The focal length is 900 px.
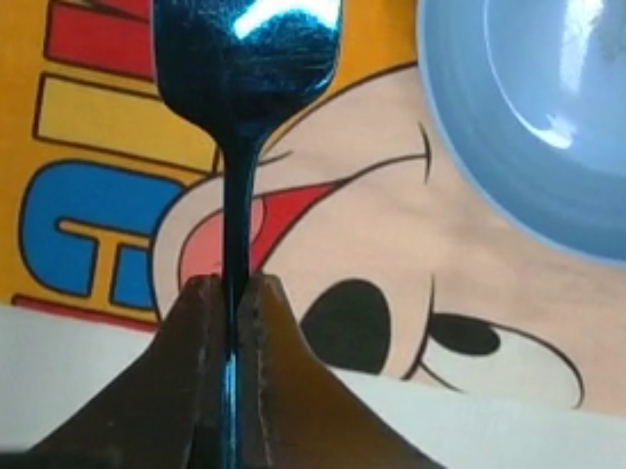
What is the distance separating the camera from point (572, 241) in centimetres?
35.5

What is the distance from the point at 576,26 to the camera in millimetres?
343

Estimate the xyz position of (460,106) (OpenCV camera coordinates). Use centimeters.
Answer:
(5.4, -4.8, 33.8)

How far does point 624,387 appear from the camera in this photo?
1.318 ft

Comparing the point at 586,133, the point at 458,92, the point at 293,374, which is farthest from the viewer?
the point at 586,133

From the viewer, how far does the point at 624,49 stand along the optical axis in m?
0.349

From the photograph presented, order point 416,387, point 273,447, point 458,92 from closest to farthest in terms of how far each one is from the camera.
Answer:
1. point 273,447
2. point 458,92
3. point 416,387

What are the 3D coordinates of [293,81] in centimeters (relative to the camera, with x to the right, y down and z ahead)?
(-0.3, -2.2, 12.5)

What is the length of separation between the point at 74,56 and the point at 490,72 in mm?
159

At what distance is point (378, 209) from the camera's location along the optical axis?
1.195ft

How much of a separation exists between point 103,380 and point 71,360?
0.054 ft

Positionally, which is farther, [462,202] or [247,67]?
[462,202]

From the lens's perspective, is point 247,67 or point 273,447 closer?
point 273,447

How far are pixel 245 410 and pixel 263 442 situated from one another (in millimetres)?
11

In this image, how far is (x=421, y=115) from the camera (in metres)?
0.351

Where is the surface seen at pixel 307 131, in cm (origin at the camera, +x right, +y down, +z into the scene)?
(-0.3, -4.1, 35.2)

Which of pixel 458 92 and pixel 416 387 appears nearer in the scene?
pixel 458 92

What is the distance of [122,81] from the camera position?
1.108 feet

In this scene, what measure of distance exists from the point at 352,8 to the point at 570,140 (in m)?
0.101

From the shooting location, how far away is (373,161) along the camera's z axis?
358 millimetres

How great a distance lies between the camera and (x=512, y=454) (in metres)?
0.413

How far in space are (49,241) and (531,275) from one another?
0.651 feet

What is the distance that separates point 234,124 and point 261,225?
0.238 meters
